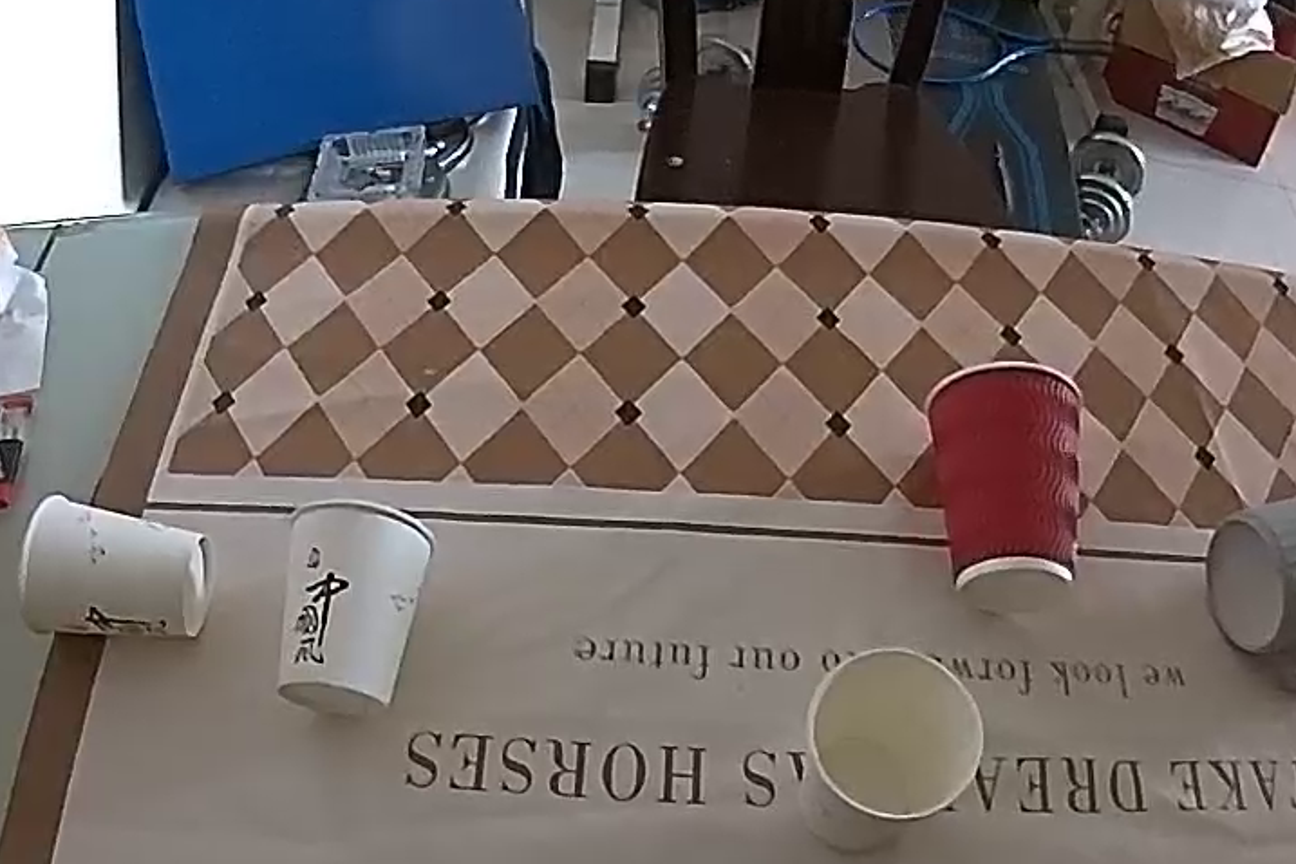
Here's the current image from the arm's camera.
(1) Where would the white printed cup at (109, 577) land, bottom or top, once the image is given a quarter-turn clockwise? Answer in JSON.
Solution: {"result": "top"}
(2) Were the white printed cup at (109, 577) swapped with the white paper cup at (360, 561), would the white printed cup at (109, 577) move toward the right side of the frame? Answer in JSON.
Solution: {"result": "yes"}
